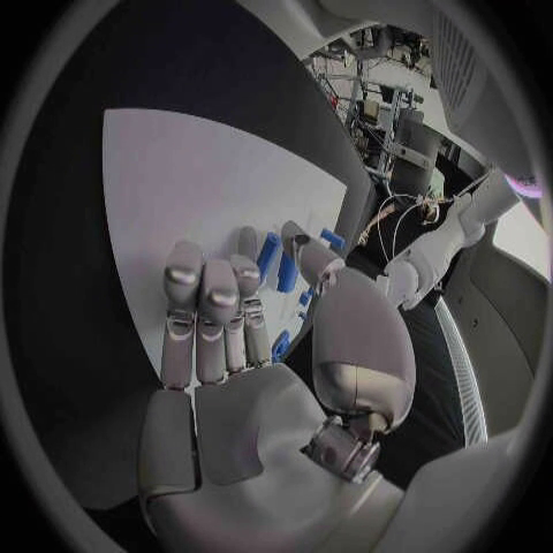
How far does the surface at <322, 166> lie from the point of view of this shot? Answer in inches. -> 7.7 in
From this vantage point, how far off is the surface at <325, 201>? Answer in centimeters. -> 24.3 cm
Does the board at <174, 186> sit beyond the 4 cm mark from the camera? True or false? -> true
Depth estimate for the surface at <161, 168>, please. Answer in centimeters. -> 6.8 cm
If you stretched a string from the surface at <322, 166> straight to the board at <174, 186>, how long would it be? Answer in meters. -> 0.196 m
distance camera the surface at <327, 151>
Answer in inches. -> 7.6 in
